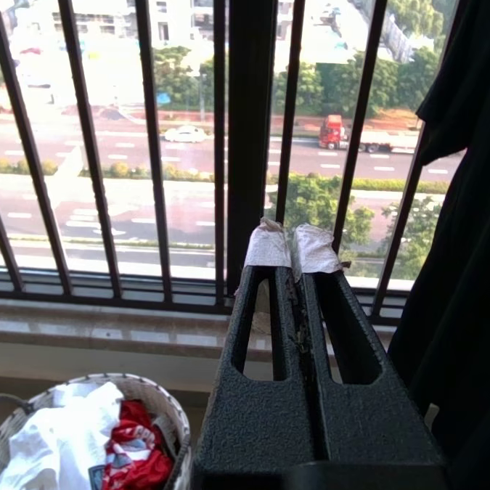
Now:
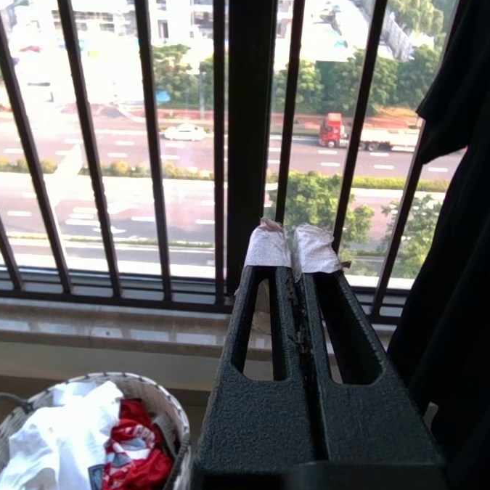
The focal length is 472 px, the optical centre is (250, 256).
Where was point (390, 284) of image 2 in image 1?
[390, 286]
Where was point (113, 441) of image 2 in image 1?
[113, 442]
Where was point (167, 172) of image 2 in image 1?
[167, 174]
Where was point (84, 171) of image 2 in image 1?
[84, 173]
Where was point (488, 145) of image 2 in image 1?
[487, 147]
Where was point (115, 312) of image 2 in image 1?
[115, 313]
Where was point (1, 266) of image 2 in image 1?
[2, 267]
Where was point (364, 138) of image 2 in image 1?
[364, 140]
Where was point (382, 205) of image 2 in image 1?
[382, 206]
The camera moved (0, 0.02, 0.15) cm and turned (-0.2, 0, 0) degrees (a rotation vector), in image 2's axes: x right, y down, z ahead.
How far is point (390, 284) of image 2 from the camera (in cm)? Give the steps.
Match in image 1: (390, 286)
Lens distortion: small
Without the rotation = (390, 286) rotated by (0.2, 0, 0) degrees = (390, 284)
Disparity in x = 390 − 390 = 0 px, too small to triangulate
Estimated depth ≈ 126.3 cm
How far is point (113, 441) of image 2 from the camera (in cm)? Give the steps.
Match in image 1: (113, 442)
Lens distortion: small
Without the rotation = (113, 442) rotated by (0.2, 0, 0) degrees = (113, 440)
Disparity in y = 440 − 441 = -1 px, too small to triangulate
Estimated depth ≈ 58.7 cm
